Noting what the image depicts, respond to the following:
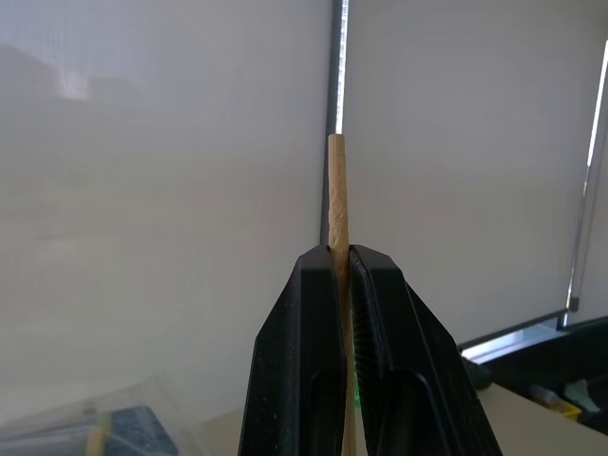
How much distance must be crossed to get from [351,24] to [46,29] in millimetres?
482

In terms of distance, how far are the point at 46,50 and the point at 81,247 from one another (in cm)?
26.3

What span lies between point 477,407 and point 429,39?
858mm

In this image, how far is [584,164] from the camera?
1.13 meters

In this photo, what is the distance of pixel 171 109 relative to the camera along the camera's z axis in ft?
1.83

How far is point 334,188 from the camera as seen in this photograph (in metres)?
0.10

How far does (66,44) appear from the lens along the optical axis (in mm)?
483

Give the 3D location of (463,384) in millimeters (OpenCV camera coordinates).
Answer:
(26, 25, 60)

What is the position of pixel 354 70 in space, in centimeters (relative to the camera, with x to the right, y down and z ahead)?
(9.5, -29.8, 69.9)

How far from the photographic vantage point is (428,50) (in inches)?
30.33

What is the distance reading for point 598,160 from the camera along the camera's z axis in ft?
3.80

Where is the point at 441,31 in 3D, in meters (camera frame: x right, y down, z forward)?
(0.289, -0.415, 0.777)

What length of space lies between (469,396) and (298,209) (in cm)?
63.2

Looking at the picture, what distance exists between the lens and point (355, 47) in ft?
2.27

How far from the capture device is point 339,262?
0.306ft

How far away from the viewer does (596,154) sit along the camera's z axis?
1148 millimetres
